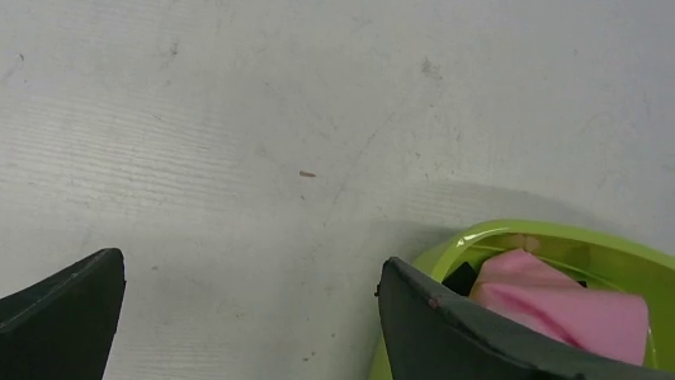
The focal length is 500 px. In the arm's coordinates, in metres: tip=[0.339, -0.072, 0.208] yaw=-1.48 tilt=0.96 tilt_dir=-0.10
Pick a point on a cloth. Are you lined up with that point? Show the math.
Cloth: pixel (603, 322)
Where the gripper would land if lowered vertically: (188, 245)
Offset right in the image ≈ 0.284 m
Offset up in the image ≈ -0.051 m
Image right, in the arm's axes = (cos(yaw), sin(yaw)) = (cos(-1.48), sin(-1.48)) = (0.091, -0.996)
Image up, in the arm's axes = (-sin(yaw), cos(yaw)) = (0.996, 0.091)
Move = offset right · image right + offset up · image up = 0.284 · (0.091, -0.996) + (-0.051) · (0.996, 0.091) = (-0.025, -0.288) m
Target = tip + move = (0.339, -0.072) + (-0.025, -0.288) = (0.314, -0.360) m
Length of the move = √((-0.025)² + (-0.288)²) = 0.289 m
Lined up (within 0.02 m)? 0.289 ≥ 0.02, so no
